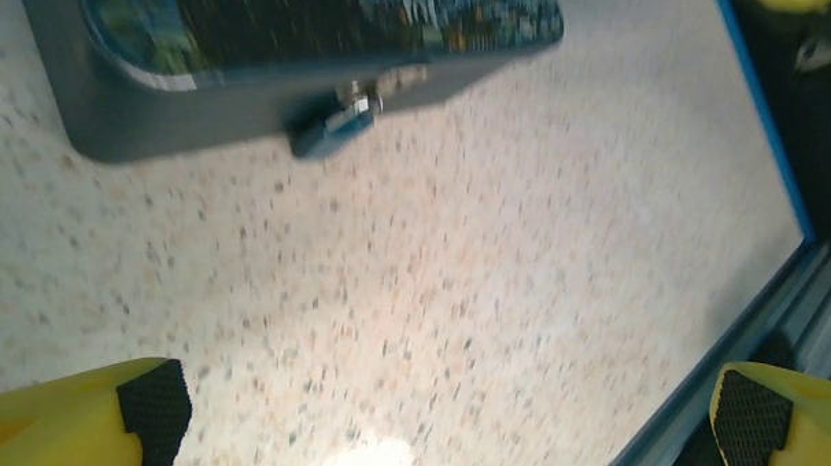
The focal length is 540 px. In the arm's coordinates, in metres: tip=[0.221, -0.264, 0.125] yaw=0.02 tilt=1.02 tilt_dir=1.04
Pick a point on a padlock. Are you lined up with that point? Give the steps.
Padlock: at (333, 122)
Going straight down, the gripper lands at: (225, 385)
Offset right in the picture ~ 0.016 m
Offset up in the picture ~ 0.089 m
Picture right, in the arm's axes = (cos(yaw), sin(yaw)) = (cos(0.02), sin(0.02)) = (1.000, 0.020)
Picture up, in the arm's axes = (-sin(yaw), cos(yaw)) = (-0.020, 1.000)
Move = offset right * picture right + offset up * picture up = 0.016 * (1.000, 0.020) + 0.089 * (-0.020, 1.000) = (0.014, 0.089) m
Goal = tip + move = (0.221, -0.264) + (0.014, 0.089) = (0.235, -0.175) m
Length of the move = sqrt(0.014**2 + 0.089**2) = 0.090 m
Lined up (within 0.02 m)? 0.090 >= 0.02, so no
